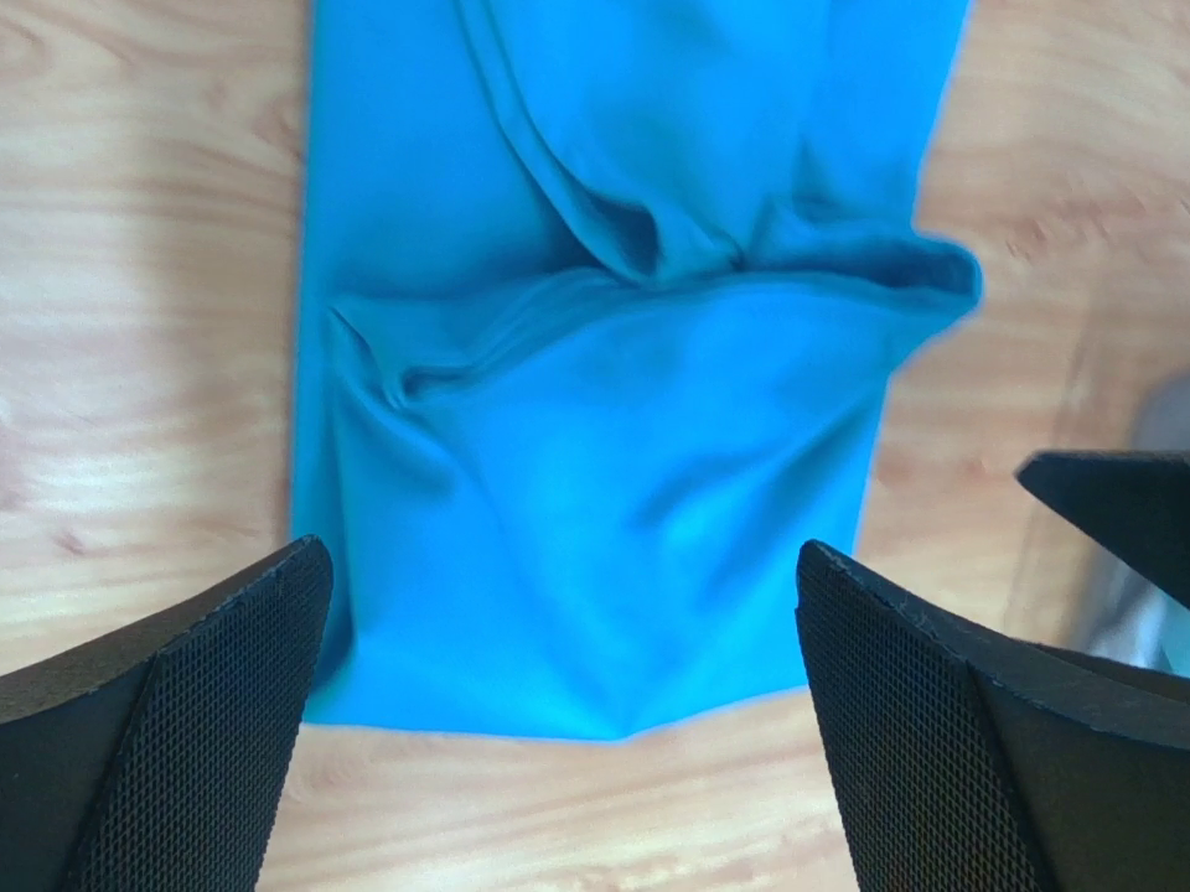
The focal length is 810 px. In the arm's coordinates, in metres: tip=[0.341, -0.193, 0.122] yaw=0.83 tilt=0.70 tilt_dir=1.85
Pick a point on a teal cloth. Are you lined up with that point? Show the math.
Teal cloth: at (629, 286)
Where the gripper would land if it went straight down: (426, 426)
Offset right in the image: about 0.068 m
Offset up in the image: about 0.039 m
Image right, in the arm's axes = (cos(yaw), sin(yaw)) = (cos(0.83), sin(0.83)) = (0.675, 0.738)
Image up, in the arm's axes = (-sin(yaw), cos(yaw)) = (-0.738, 0.675)
Move = offset right * image right + offset up * image up = 0.068 * (0.675, 0.738) + 0.039 * (-0.738, 0.675) = (0.017, 0.077) m
Goal = tip + move = (0.341, -0.193) + (0.017, 0.077) = (0.358, -0.116) m
Distance to move = sqrt(0.017^2 + 0.077^2) = 0.079 m
Lined up (within 0.02 m)? 0.079 >= 0.02, so no
